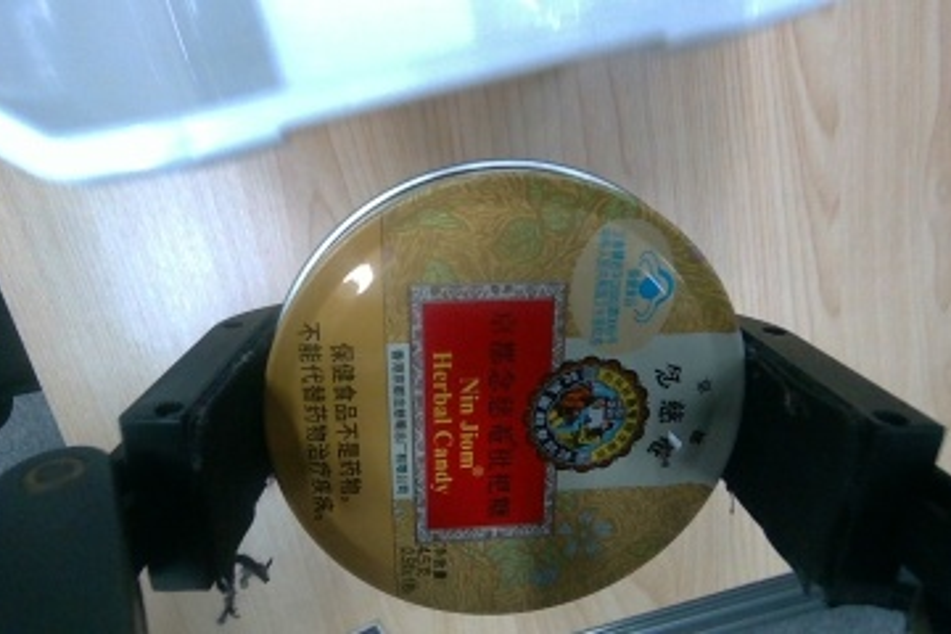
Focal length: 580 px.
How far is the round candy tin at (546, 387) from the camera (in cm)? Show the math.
Real span ≈ 6.7 cm
Opposite edges: (268, 387), (740, 387)
Span in the image = 740 - 268 = 472 px
Depth = focal length × real span / span in the image = 580 × 6.7 / 472 = 8.2 cm
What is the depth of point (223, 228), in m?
0.23
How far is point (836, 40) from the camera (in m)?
0.24
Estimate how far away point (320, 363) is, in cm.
7.8
